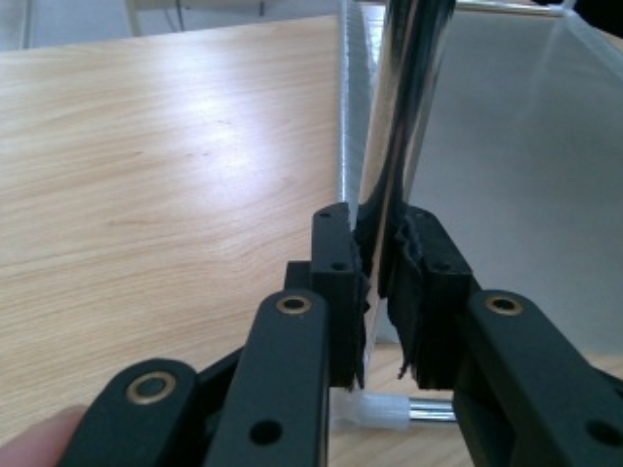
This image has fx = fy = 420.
[INFO] point (302, 216) distance from viewpoint (centimetres): 22.4
[INFO] point (145, 129) z distance from camera (centimetres): 27.9
[INFO] far object point (257, 98) vs point (446, 248): point (257, 98)
[INFO] distant one of point (491, 411), point (273, 148): point (273, 148)
[INFO] point (520, 35) z distance from camera (centimetres): 44.5
